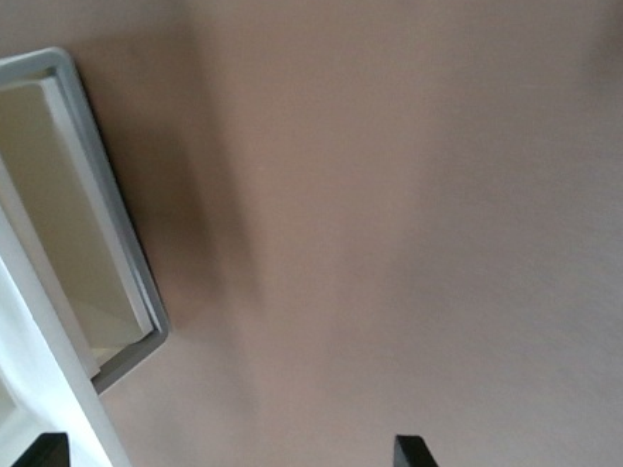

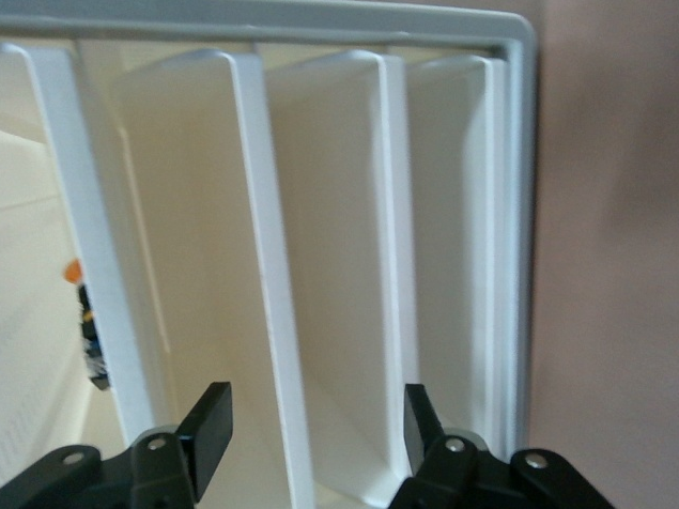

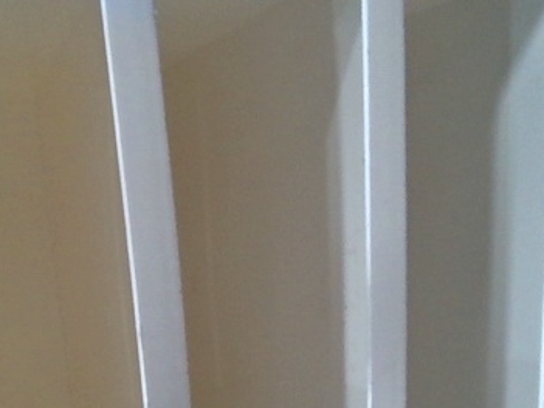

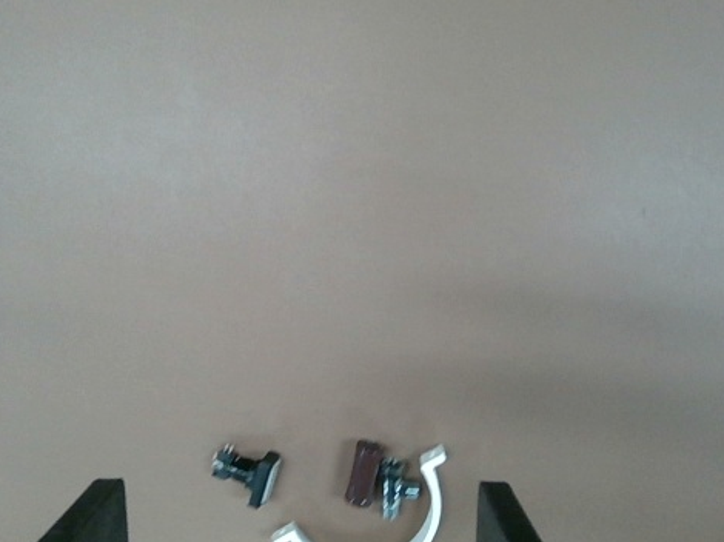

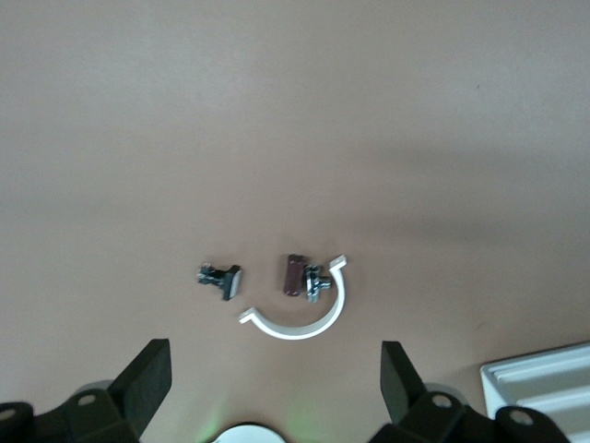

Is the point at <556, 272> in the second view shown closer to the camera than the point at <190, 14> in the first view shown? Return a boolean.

True

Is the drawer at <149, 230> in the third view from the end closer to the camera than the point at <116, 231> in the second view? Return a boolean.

True

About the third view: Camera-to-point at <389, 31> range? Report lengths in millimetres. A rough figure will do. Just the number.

169

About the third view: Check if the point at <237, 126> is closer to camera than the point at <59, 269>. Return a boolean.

True

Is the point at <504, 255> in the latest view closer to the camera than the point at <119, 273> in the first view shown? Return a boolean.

False

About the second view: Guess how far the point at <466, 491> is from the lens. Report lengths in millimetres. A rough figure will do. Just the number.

93

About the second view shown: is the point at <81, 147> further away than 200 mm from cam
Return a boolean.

False

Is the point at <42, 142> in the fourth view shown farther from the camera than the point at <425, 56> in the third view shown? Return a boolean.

True

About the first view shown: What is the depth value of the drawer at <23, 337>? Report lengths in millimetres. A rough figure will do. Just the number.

375

